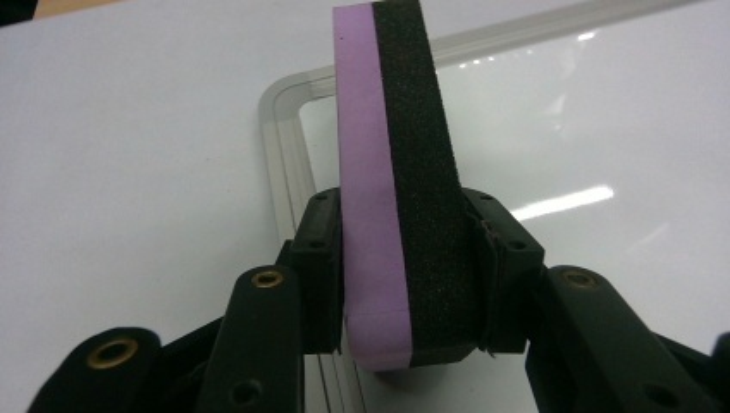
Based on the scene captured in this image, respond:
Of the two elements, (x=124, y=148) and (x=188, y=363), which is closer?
(x=188, y=363)

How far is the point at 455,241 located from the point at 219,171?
122 millimetres

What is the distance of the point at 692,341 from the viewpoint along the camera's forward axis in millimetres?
110

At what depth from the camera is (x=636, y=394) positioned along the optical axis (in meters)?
0.05

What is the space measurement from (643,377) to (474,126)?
4.60 inches

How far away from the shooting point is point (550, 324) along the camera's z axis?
0.220ft

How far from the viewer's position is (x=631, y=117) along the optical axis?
0.481ft

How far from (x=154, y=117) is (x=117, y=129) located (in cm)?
1.9

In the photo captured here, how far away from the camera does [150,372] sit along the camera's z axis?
55mm

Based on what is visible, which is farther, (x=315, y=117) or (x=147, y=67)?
(x=147, y=67)

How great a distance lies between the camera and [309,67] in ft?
0.63

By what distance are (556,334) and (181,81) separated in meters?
0.20

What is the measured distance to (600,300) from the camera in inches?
2.53

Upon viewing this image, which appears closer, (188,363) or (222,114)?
(188,363)

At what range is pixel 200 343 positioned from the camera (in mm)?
67

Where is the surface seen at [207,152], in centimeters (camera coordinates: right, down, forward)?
(-7.2, -2.5, 17.3)

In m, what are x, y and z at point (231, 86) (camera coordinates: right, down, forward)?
(-0.067, -0.061, 0.190)
